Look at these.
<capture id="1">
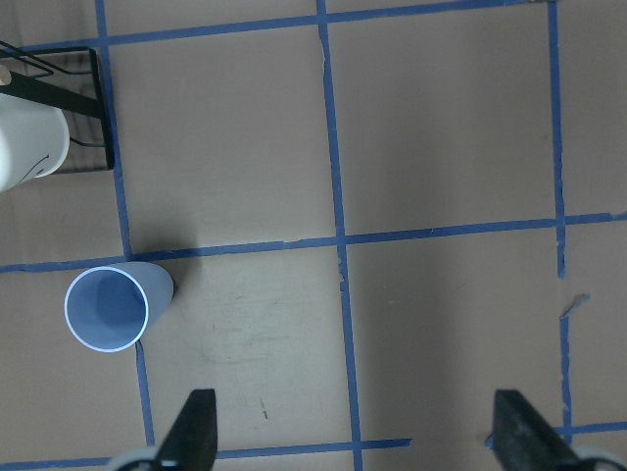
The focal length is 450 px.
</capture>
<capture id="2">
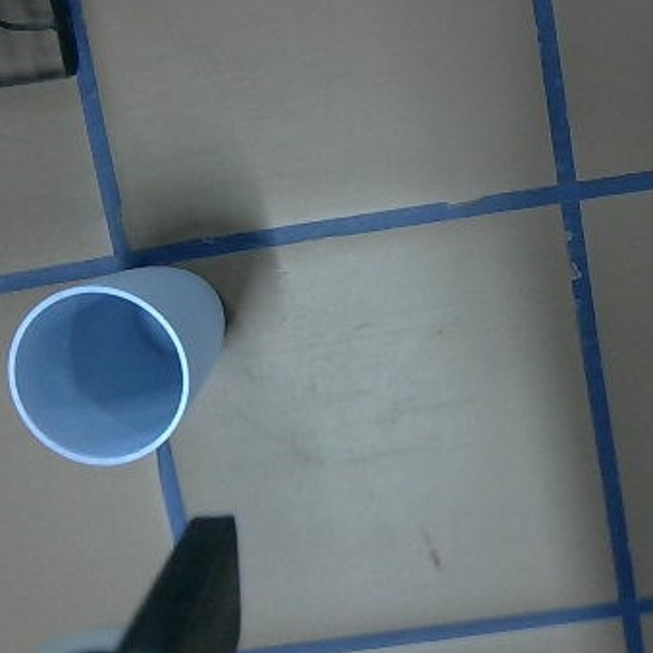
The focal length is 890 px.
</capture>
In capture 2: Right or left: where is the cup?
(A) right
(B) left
(B) left

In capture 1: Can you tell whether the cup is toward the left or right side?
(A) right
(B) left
(B) left

